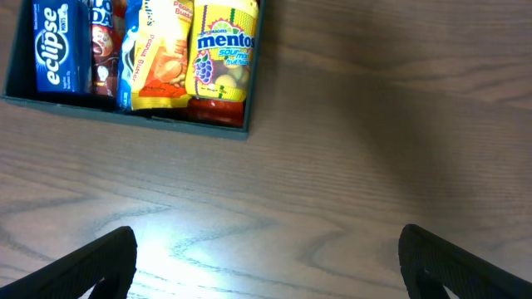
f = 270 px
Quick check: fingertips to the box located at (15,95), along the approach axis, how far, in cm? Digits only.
14.2
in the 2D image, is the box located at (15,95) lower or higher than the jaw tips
higher
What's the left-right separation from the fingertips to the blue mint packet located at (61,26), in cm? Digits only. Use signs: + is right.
-16.7
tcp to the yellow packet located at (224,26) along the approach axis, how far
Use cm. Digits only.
16.4
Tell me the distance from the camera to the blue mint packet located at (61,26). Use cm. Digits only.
22.0
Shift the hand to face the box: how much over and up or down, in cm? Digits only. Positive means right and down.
(-20.3, -2.0)
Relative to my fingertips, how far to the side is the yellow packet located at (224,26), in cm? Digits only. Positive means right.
-3.2
